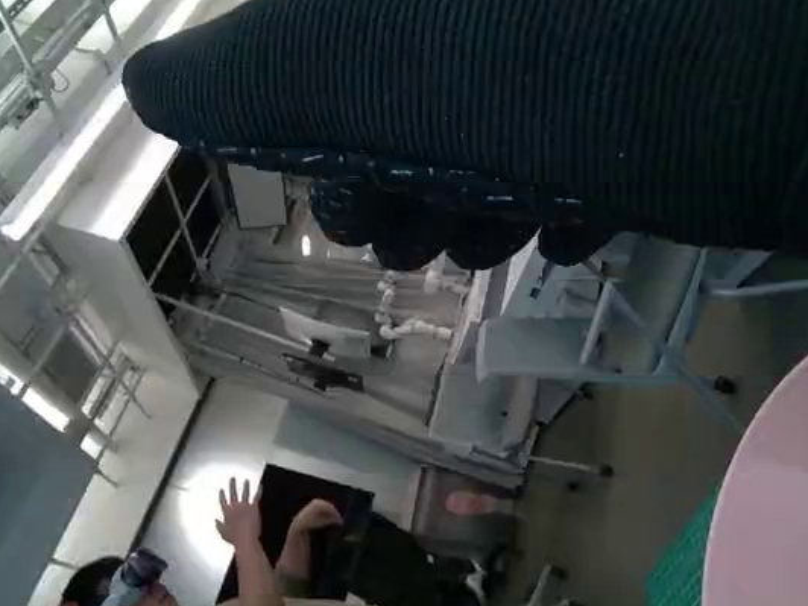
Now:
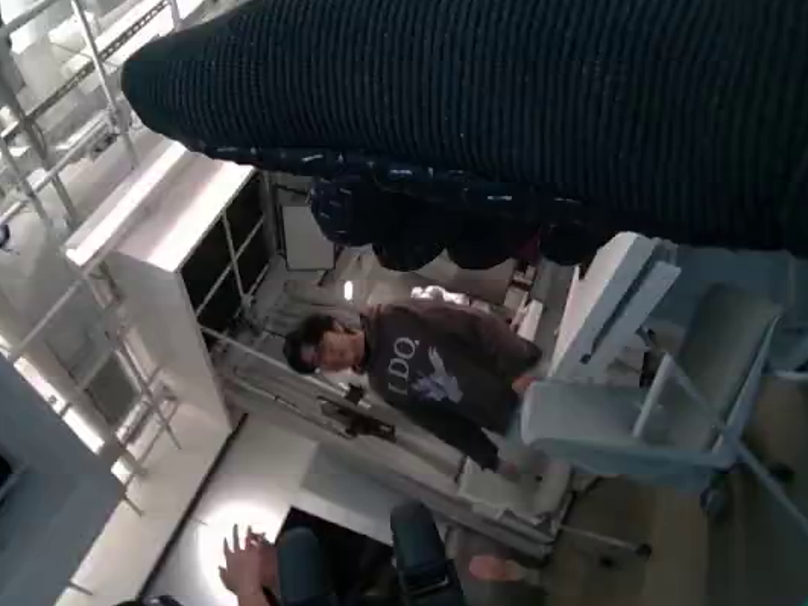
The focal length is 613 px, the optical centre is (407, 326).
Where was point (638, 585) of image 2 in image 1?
[602, 504]
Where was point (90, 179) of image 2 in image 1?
[15, 149]
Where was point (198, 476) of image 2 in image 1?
[170, 443]
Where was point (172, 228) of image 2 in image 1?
[112, 195]
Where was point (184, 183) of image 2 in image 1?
[121, 145]
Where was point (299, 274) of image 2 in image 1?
[253, 232]
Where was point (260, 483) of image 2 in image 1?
[234, 444]
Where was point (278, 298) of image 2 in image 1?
[233, 259]
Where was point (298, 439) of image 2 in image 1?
[268, 398]
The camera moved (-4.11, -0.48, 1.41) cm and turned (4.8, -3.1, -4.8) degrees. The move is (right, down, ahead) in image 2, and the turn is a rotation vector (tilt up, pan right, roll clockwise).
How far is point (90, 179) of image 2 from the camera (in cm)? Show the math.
Match in image 1: (15, 149)
Lens distortion: small
Without the rotation = (15, 149) rotated by (-4.8, 3.1, 4.8) degrees = (81, 179)
Disparity in x = 81 − 90 = -9 px, too small to triangulate
Depth ≈ 272.4 cm
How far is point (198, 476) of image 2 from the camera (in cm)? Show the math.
Match in image 1: (170, 443)
Lens distortion: small
Without the rotation = (170, 443) rotated by (-4.8, 3.1, 4.8) degrees = (192, 475)
Disparity in x = 192 − 198 = -6 px, too small to triangulate
Depth ≈ 428.4 cm
